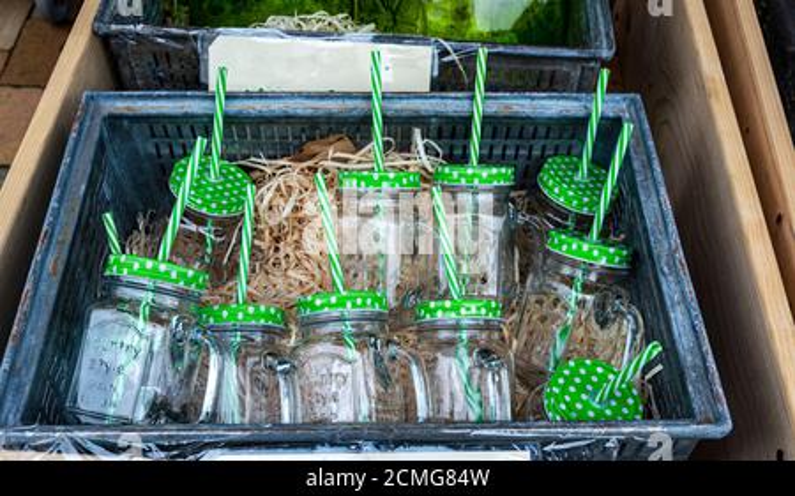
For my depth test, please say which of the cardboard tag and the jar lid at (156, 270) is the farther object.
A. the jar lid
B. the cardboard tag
B.
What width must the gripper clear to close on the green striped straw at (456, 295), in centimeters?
0.7 centimeters.
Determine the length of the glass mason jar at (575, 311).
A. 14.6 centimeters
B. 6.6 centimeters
A.
